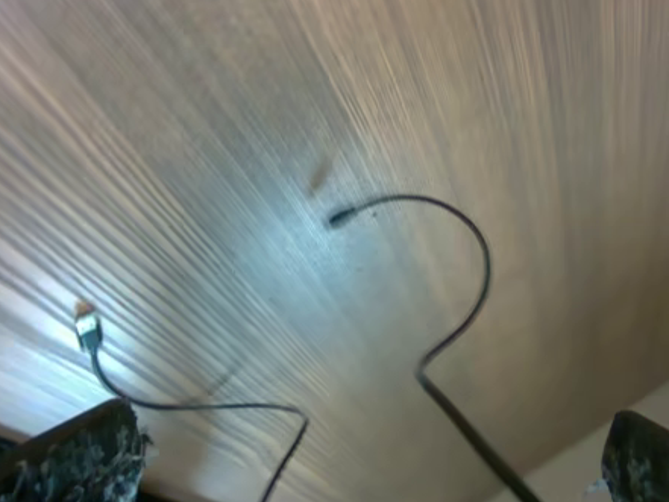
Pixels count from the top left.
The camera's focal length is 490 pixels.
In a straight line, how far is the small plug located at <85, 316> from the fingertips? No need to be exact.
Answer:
32 cm
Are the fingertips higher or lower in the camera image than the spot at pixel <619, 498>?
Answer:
higher
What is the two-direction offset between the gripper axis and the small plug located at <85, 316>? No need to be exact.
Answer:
20 cm left, 11 cm down
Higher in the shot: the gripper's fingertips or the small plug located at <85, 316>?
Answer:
the small plug located at <85, 316>
